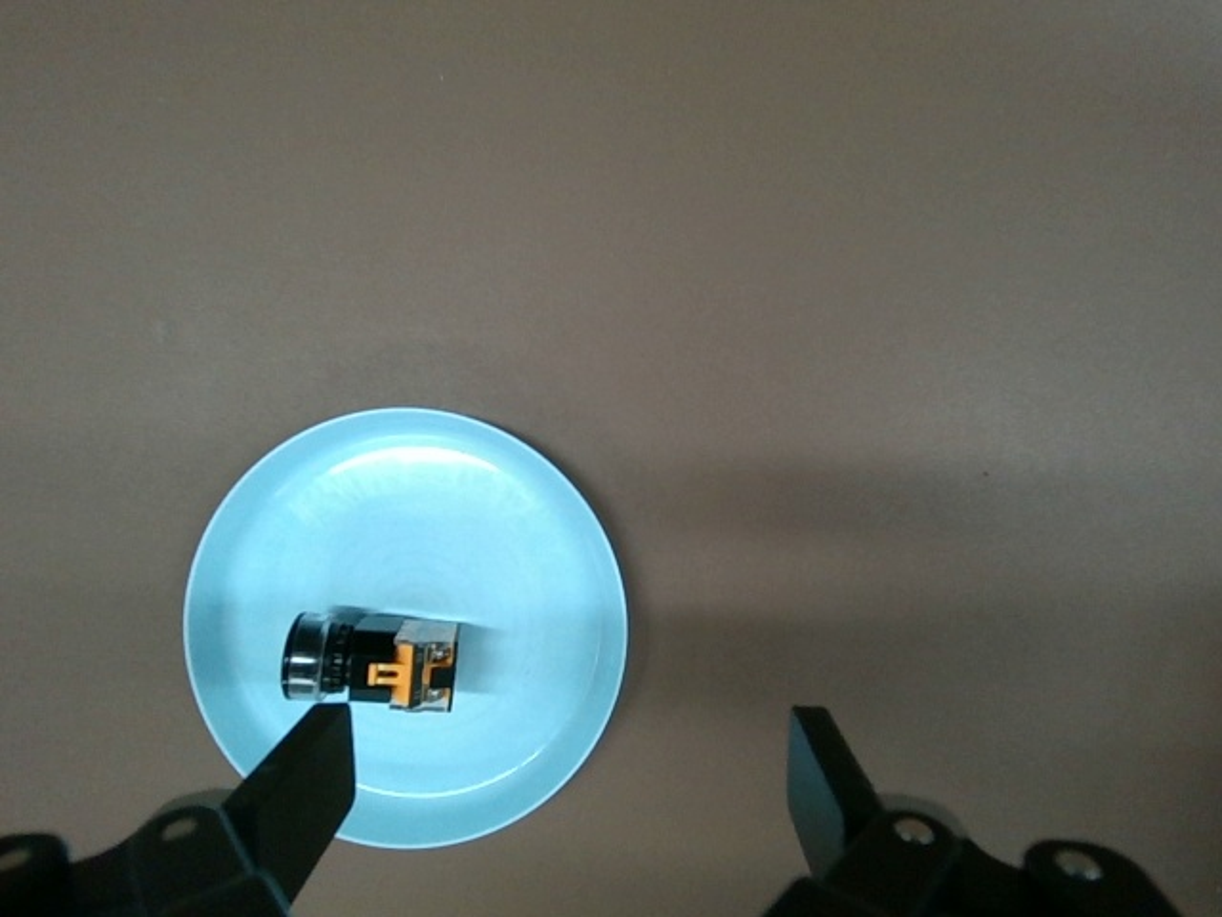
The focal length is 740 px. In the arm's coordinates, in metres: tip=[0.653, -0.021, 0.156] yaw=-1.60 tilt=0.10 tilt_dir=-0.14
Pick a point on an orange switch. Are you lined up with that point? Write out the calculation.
Orange switch: at (377, 661)
Spot straight below the gripper: (590, 615)
Error right in the picture ≈ -0.084 m
Error up in the picture ≈ -0.011 m
Picture right, in the arm's axes = (cos(yaw), sin(yaw)) = (cos(-1.60), sin(-1.60)) = (-0.029, -1.000)
Picture up, in the arm's axes = (-sin(yaw), cos(yaw)) = (1.000, -0.029)
Move = error right × picture right + error up × picture up = -0.084 × (-0.029, -1.000) + (-0.011) × (1.000, -0.029) = (-0.009, 0.084) m
New position = tip + move = (0.653, -0.021) + (-0.009, 0.084) = (0.644, 0.063) m
Length of the move = √((-0.009)² + 0.084²) = 0.084 m
Lined up (within 0.02 m)? 0.084 ≥ 0.02, so no
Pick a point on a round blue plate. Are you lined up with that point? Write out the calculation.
Round blue plate: at (480, 518)
Spot straight below the gripper: (590, 615)
Error right in the picture ≈ -0.047 m
Error up in the picture ≈ 0.043 m
Picture right, in the arm's axes = (cos(yaw), sin(yaw)) = (cos(-1.60), sin(-1.60)) = (-0.029, -1.000)
Picture up, in the arm's axes = (-sin(yaw), cos(yaw)) = (1.000, -0.029)
Move = error right × picture right + error up × picture up = -0.047 × (-0.029, -1.000) + 0.043 × (1.000, -0.029) = (0.044, 0.046) m
New position = tip + move = (0.653, -0.021) + (0.044, 0.046) = (0.697, 0.025) m
Length of the move = √(0.044² + 0.046²) = 0.064 m
Lined up (within 0.02 m)? 0.064 ≥ 0.02, so no
